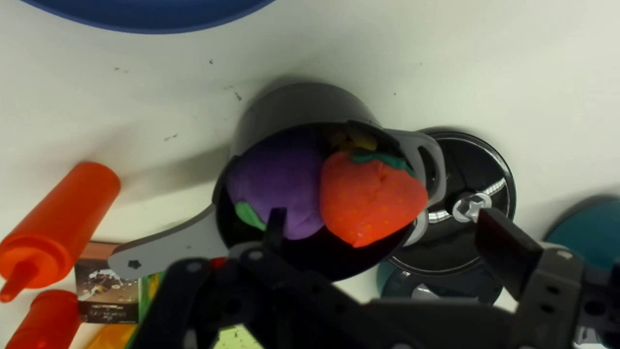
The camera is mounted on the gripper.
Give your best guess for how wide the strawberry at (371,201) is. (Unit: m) 0.051 metres.
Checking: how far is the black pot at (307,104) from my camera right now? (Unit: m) 0.192 metres.
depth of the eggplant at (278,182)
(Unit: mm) 190 millimetres.
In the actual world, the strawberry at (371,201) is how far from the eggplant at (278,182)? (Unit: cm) 5.1 centimetres.
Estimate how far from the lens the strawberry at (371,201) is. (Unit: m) 0.171 metres.
